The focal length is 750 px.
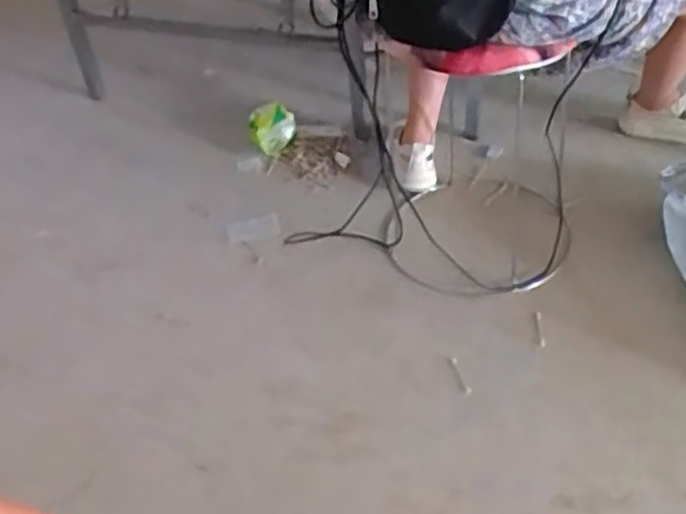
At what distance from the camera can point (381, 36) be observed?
110.1 centimetres

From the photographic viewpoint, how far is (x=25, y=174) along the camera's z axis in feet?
6.442

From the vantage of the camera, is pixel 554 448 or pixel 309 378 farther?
pixel 309 378

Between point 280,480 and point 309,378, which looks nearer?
point 280,480

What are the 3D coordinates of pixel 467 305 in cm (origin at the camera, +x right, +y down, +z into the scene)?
(21.1, 8.3, 126.0)

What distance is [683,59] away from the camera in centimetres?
129.6

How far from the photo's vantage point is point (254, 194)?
1561mm

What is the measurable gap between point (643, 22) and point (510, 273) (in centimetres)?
47.3

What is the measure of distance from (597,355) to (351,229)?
53.1 centimetres

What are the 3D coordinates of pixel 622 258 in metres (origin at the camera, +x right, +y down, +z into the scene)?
(0.510, 0.004, 1.322)

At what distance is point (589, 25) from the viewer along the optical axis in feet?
3.271

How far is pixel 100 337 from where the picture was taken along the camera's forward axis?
1344 mm

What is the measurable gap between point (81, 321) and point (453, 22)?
84.1cm

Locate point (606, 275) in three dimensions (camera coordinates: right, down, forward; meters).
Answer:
(0.470, 0.035, 1.298)

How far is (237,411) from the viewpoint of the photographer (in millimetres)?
1146

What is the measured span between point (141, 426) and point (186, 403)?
2.76 inches

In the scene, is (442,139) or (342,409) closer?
(342,409)

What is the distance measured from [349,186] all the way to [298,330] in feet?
1.222

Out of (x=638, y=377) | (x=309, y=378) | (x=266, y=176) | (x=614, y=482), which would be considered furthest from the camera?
(x=266, y=176)

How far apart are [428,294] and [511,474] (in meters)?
0.370

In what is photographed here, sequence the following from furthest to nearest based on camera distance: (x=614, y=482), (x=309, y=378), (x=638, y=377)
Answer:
(x=309, y=378)
(x=638, y=377)
(x=614, y=482)

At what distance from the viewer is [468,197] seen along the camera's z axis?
1.502 metres

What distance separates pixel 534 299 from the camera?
4.108 ft
